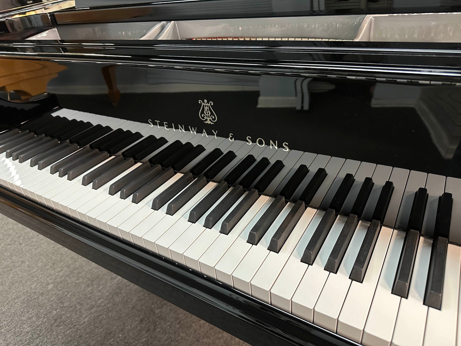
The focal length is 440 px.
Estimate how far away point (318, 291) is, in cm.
44.0
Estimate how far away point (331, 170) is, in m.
0.488
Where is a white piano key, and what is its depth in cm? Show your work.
Pixel: (363, 291)
Opposite edges: (346, 337), (388, 227)
Size in the image = √((388 - 346)² + (337 - 227)²) = 118 px
True size ≈ 11.3 cm
Distance = focal length × true size / size in the image = 440 × 11.3 / 118 = 42.1 cm
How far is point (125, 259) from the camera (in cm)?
59.9
